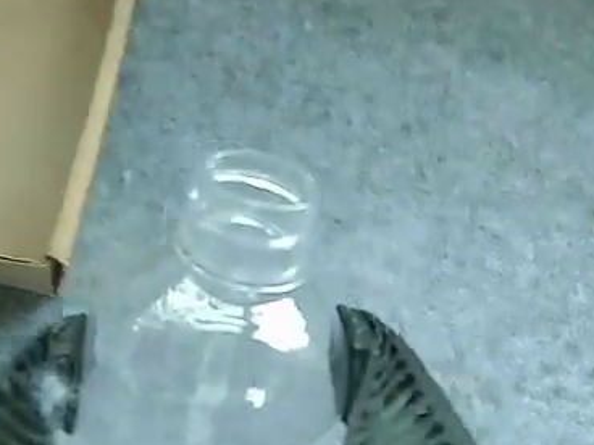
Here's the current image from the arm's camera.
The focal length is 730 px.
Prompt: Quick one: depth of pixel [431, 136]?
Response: Approximately 30.4 cm.

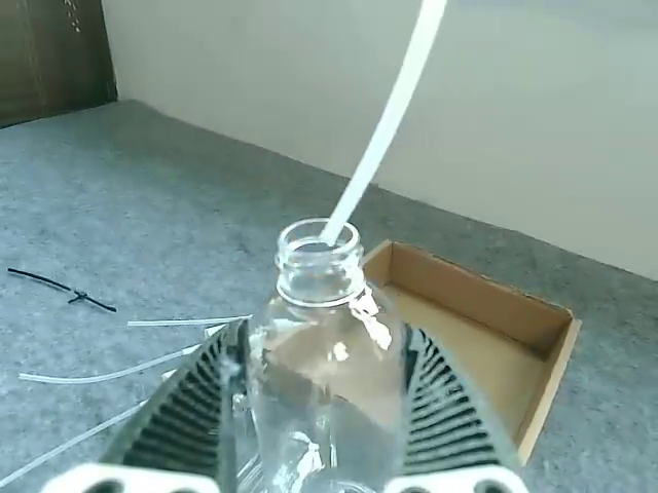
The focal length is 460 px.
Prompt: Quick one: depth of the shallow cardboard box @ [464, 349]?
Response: Approximately 33.8 cm.

